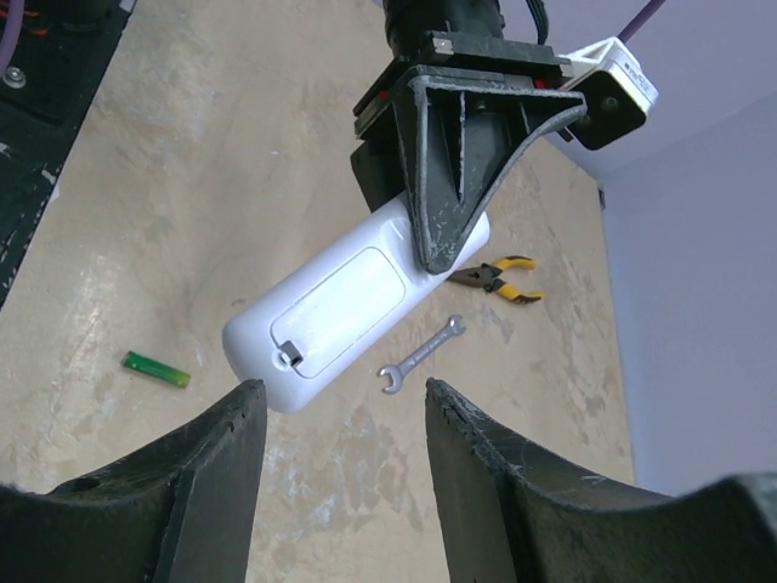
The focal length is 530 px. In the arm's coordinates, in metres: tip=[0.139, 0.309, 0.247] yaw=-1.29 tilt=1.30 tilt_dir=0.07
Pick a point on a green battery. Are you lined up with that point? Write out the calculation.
Green battery: at (145, 364)
Spot straight below the gripper: (122, 464)
Offset right in the picture ≈ 0.002 m
Offset up in the picture ≈ 0.060 m
Picture right, in the arm's axes = (cos(yaw), sin(yaw)) = (cos(-1.29), sin(-1.29)) = (0.277, -0.961)
Picture up, in the arm's axes = (-sin(yaw), cos(yaw)) = (0.961, 0.277)
Move = offset right × picture right + offset up × picture up = 0.002 × (0.277, -0.961) + 0.060 × (0.961, 0.277) = (0.058, 0.015) m
New position = tip + move = (0.139, 0.309) + (0.058, 0.015) = (0.197, 0.324) m
Length of the move = √(0.058² + 0.015²) = 0.060 m
Lined up (within 0.02 m)? 0.060 ≥ 0.02, so no
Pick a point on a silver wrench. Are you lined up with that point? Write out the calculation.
Silver wrench: at (452, 330)
Spot straight below the gripper: (122, 464)
Offset right in the picture ≈ 0.292 m
Offset up in the picture ≈ 0.148 m
Picture right, in the arm's axes = (cos(yaw), sin(yaw)) = (cos(-1.29), sin(-1.29)) = (0.277, -0.961)
Picture up, in the arm's axes = (-sin(yaw), cos(yaw)) = (0.961, 0.277)
Move = offset right × picture right + offset up × picture up = 0.292 × (0.277, -0.961) + 0.148 × (0.961, 0.277) = (0.223, -0.240) m
New position = tip + move = (0.139, 0.309) + (0.223, -0.240) = (0.362, 0.069) m
Length of the move = √(0.223² + (-0.240)²) = 0.328 m
Lined up (within 0.02 m)? 0.328 ≥ 0.02, so no
